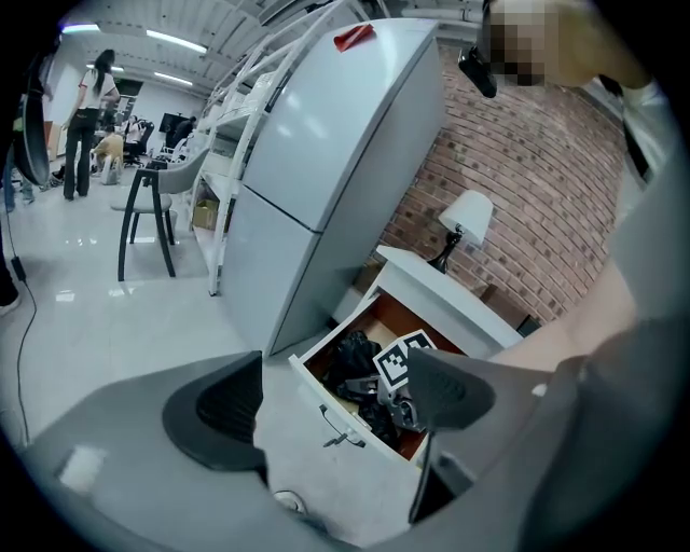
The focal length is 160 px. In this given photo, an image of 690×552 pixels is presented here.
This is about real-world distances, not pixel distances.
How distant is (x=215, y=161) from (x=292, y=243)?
120.3 cm

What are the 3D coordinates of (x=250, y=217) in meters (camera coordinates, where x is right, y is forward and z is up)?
(-0.354, 0.560, 0.219)

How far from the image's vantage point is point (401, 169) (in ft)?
1.901

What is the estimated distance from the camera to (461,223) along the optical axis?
522mm

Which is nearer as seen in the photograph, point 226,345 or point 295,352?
point 226,345

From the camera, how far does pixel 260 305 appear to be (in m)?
0.593

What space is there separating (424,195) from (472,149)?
1.293ft

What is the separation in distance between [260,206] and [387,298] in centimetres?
52.5

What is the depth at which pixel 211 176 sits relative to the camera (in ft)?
2.559

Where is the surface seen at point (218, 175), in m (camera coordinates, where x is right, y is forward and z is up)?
(-0.910, 0.910, 0.726)

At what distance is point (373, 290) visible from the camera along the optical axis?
41.4 cm

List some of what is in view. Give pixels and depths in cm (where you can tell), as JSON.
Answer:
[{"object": "fridge", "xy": [322, 162], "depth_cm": 37.3}, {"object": "red tag", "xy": [355, 38]}]

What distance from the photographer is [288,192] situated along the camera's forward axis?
17.41 inches

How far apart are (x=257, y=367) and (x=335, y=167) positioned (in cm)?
42.2

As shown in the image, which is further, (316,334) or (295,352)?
(316,334)

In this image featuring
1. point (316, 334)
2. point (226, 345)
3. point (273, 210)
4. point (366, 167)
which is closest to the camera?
point (366, 167)

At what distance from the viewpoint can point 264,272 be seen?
54.8cm

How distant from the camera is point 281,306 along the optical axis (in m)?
0.524
